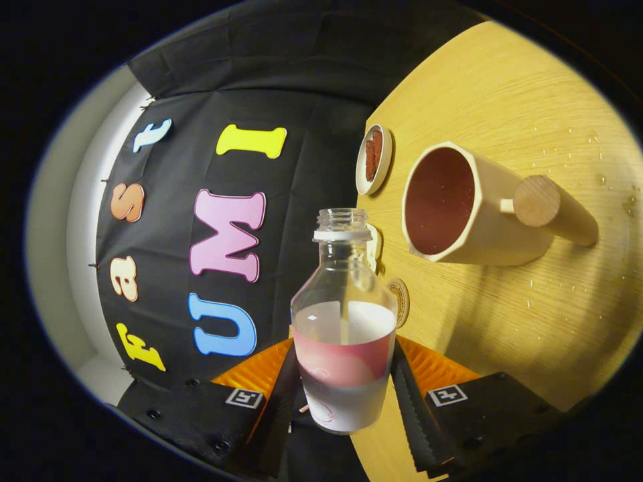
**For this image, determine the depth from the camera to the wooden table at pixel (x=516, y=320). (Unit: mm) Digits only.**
115

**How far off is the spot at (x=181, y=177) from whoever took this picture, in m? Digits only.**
0.769

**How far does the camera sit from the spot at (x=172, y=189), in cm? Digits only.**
76.5

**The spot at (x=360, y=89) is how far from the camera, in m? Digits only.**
0.759

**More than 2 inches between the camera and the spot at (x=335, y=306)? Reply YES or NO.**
YES

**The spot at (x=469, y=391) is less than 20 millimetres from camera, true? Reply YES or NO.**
NO

